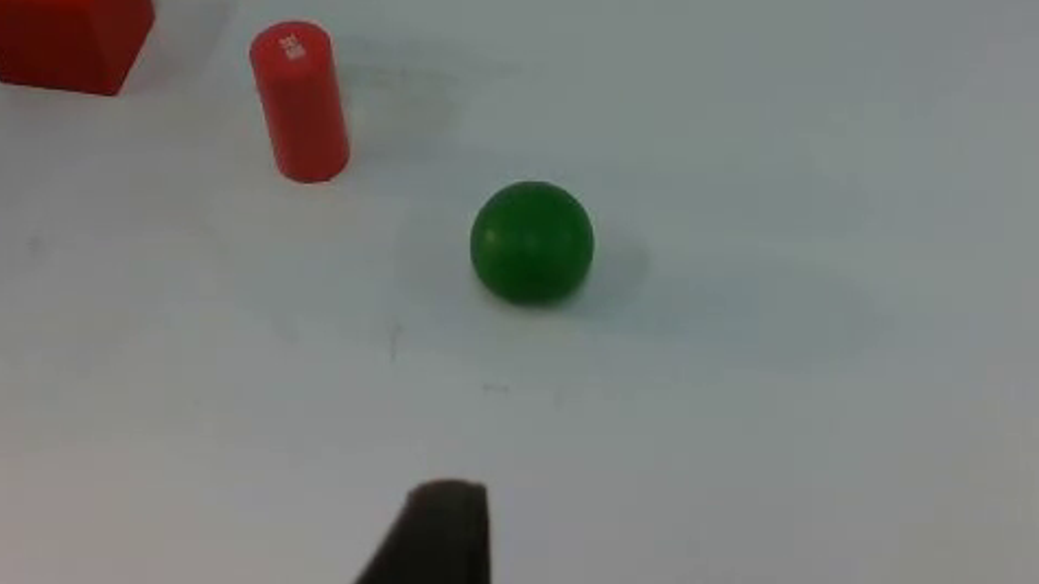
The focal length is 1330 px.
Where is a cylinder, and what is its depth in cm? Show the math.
Pixel: (302, 101)
Opposite edges: (264, 111), (340, 92)
Apparent size = sqrt((340 - 264)^2 + (111 - 92)^2) = 78 px
Actual size: about 2.8 cm
Distance = focal length * actual size / apparent size = 1330 * 2.8 / 78 = 47.7 cm
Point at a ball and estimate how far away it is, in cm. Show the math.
Pixel: (532, 241)
Opposite edges: (532, 182), (532, 305)
Apparent size = 305 - 182 = 123 px
Actual size: about 4.3 cm
Distance = focal length * actual size / apparent size = 1330 * 4.3 / 123 = 46.5 cm
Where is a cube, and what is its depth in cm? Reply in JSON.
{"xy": [60, 5], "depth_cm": 50.4}
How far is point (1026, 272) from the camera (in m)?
0.486
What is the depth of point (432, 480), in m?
0.428
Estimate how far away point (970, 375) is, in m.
0.456
